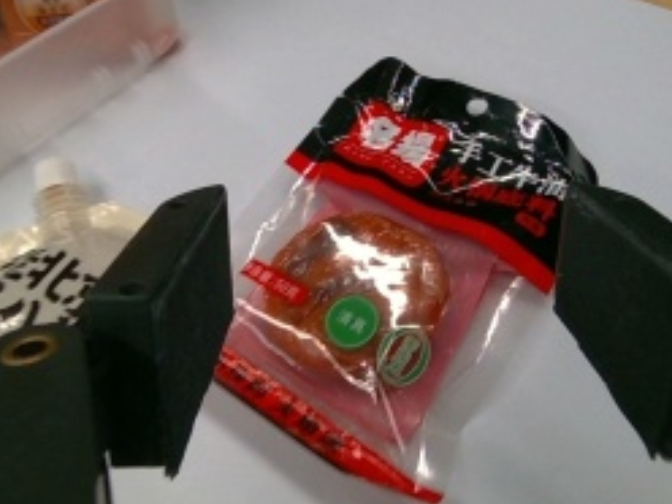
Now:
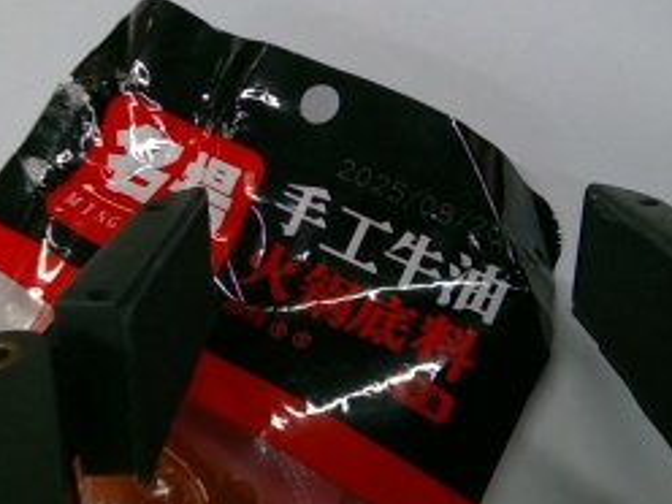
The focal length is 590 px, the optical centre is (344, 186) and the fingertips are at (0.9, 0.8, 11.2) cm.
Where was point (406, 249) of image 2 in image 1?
[520, 171]
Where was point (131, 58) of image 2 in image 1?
[376, 86]
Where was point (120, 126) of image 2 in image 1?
[370, 116]
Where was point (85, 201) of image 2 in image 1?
[353, 149]
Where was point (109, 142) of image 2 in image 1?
[364, 123]
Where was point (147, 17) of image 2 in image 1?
[384, 68]
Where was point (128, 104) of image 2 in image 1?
[374, 107]
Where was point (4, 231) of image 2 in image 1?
[309, 159]
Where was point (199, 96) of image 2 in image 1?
[413, 103]
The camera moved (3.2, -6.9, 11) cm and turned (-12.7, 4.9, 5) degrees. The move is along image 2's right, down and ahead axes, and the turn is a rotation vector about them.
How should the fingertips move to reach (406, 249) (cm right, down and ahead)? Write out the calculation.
In image 1: (520, 171)
Lens distortion: small
Corrected for the turn = (520, 171) rotated by (12.7, -4.9, -5) degrees = (463, 26)
Shift in y = 26 - 249 = -223 px
Pixels from centre = 26 - 186 = -160 px
Depth = (focal length * move down - pixels from centre * move ahead) / shift = (590 * (-6.9) - (-160) * 11) / (-223) = (-4071 - (-1760)) / (-223) = -2311 / (-223) = 10.4 cm
Right of the camera = (x - centre x) * depth / focal length = (406 - 344) * 10.4 / 590 = 1.1 cm
Down from the camera = (y - centre y) * depth / focal length = (249 - 186) * 10.4 / 590 = 1.1 cm
From the fingertips = (right, down, depth) - fingertips = (1.1, 1.1, 10.4) - (0.9, 0.8, 11.2) = (0.2, 0.3, -0.8) cm
Between the fingers? yes
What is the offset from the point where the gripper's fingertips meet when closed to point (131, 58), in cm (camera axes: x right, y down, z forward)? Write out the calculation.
In image 1: (376, 86)
Lens distortion: small
Corrected for the turn = (376, 86) rotated by (12.7, -4.9, -5) degrees = (310, -56)
Shift in x = 310 - 131 = 179 px
Pixels from centre = 310 - 344 = -34 px
Depth = (focal length * move right - pixels from centre * move ahead) / shift = (590 * 3.2 - (-34) * 11) / 179 = (1888 - (-374)) / 179 = 2262 / 179 = 12.6 cm
Right of the camera = (x - centre x) * depth / focal length = (131 - 344) * 12.6 / 590 = -4.5 cm
Down from the camera = (y - centre y) * depth / focal length = (58 - 186) * 12.6 / 590 = -2.7 cm
From the fingertips = (right, down, depth) - fingertips = (-4.5, -2.7, 12.6) - (0.9, 0.8, 11.2) = (-5.4, -3.5, 1.4) cm
Between the fingers? no
